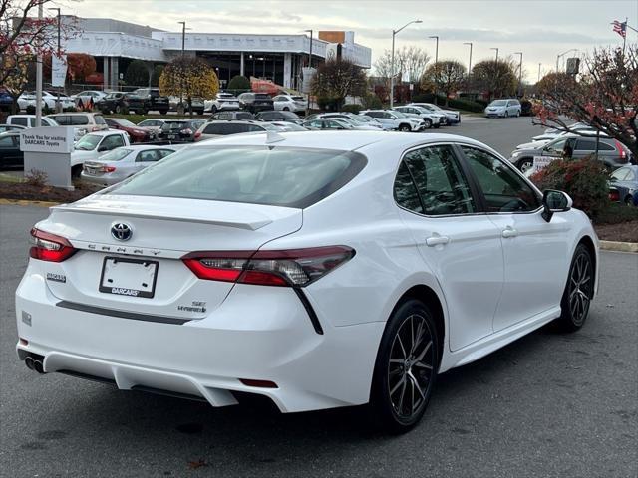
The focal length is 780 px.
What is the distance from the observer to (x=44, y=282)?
4.15 metres

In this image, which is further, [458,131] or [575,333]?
[458,131]

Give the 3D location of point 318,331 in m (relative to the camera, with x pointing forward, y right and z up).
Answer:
(3.69, 0.00, -0.44)

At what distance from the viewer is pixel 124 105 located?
58.8 m

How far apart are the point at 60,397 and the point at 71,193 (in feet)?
52.6

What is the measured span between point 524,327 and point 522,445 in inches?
61.0

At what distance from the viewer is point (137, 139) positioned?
123 feet

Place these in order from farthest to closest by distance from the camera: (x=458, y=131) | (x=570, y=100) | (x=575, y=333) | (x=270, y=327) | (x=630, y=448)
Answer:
(x=458, y=131), (x=570, y=100), (x=575, y=333), (x=630, y=448), (x=270, y=327)

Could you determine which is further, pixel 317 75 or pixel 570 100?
pixel 317 75

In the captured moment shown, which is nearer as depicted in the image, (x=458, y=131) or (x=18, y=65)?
(x=18, y=65)

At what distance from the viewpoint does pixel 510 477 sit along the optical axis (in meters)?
3.89

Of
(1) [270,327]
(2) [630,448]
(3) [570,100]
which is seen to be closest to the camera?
(1) [270,327]

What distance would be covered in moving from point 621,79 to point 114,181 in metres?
13.2

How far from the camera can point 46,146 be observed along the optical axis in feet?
67.4

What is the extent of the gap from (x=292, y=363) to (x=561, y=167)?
14364mm

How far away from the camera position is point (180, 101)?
193 feet

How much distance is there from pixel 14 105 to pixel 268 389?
142 ft

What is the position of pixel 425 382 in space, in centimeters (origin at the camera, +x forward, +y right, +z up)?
(454, 62, -84)

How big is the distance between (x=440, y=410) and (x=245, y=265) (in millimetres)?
1872

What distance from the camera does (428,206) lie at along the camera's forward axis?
4.75 meters

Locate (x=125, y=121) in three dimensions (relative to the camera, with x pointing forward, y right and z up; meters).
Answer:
(40.19, -9.99, 6.04)

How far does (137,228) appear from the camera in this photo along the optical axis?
3842mm

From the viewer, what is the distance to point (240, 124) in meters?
30.1
